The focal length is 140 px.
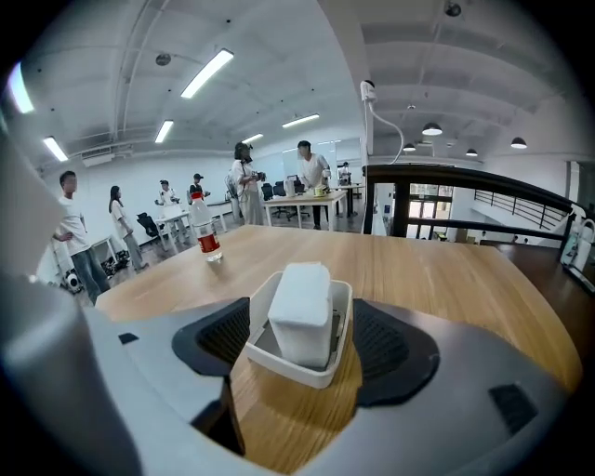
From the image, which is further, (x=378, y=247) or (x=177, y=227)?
(x=177, y=227)

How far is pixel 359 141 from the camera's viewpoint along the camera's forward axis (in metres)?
3.948

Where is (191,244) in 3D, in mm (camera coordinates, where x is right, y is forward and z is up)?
(-2511, 2834, -205)

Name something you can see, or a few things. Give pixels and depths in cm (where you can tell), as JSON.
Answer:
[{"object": "tissues", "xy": [300, 312], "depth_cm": 11.2}, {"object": "holder", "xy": [288, 367]}]

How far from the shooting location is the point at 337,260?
360 mm

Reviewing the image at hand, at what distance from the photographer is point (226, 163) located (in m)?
5.003

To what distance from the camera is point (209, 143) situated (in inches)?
170.09

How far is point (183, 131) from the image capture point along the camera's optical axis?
3.406 m

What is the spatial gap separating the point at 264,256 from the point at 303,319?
0.336 m

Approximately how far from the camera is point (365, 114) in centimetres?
191.2

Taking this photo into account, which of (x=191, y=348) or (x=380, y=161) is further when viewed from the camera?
(x=380, y=161)

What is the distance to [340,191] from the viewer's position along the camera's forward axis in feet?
7.054

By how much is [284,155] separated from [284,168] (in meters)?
0.499

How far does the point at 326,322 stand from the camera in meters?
0.105

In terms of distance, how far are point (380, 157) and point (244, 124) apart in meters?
5.201

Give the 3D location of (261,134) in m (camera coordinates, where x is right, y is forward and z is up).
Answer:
(-1.340, 4.425, 3.688)

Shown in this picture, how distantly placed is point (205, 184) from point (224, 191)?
2.560 ft

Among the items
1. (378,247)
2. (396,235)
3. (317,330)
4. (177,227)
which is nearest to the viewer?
(317,330)
